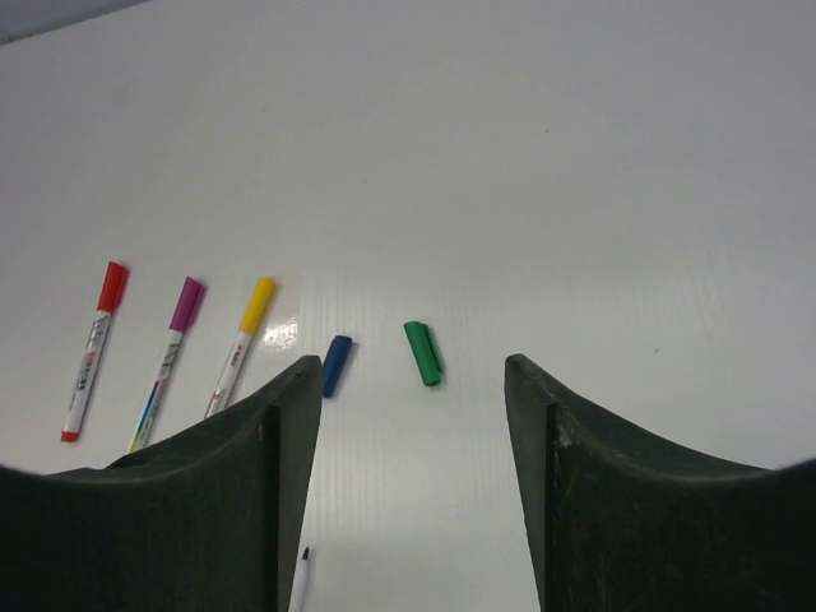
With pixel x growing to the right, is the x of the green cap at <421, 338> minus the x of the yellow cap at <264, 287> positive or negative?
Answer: Positive
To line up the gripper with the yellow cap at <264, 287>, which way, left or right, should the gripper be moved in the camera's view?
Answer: Left
